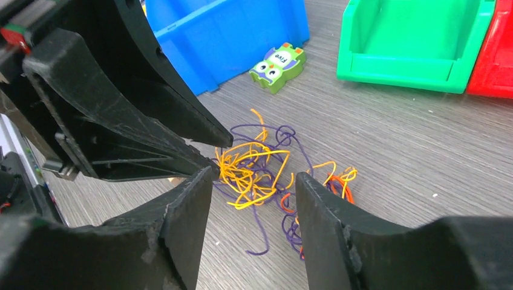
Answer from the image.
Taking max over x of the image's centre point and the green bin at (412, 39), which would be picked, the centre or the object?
the object
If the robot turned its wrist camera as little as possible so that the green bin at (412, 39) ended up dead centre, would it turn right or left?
right
